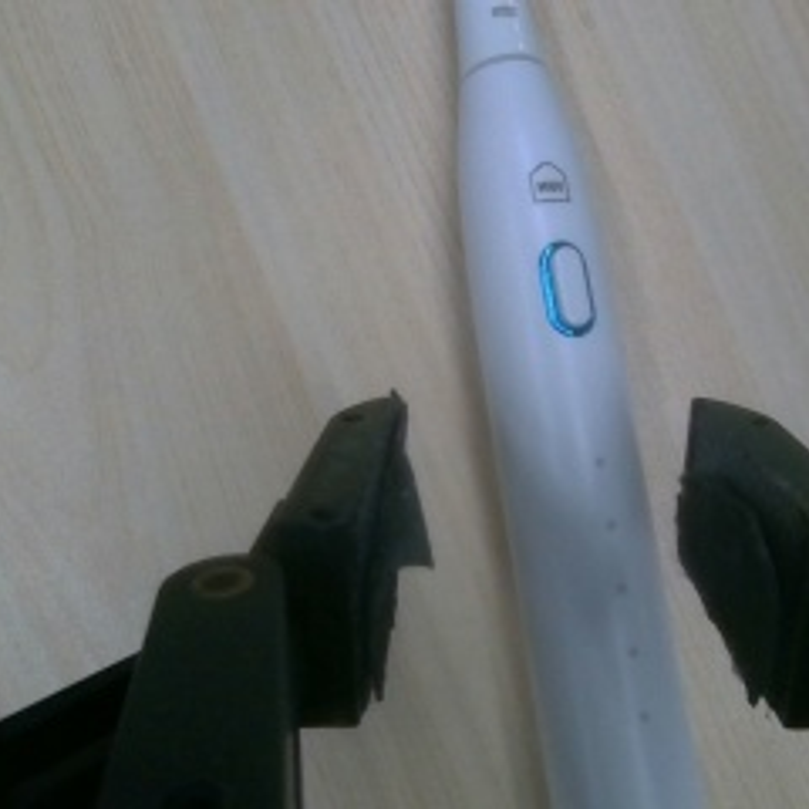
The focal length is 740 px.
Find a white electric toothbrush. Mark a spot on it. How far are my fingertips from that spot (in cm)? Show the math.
Where the fingertips would meet: pixel (535, 447), depth ≈ 11.2 cm
White electric toothbrush: pixel (618, 760), depth ≈ 11.4 cm
Forward = object depth − fingertip depth = 11.4 − 11.2 = 0.2 cm
Right of the fingertips ≈ 1.3 cm
Down from the fingertips ≈ 4.9 cm
Total distance = √(forward² + right² + down²) = √(0.2² + 1.3² + 4.9²) = 5.1 cm
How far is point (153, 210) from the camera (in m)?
0.143
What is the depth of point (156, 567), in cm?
13.8
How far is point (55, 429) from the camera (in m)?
0.140
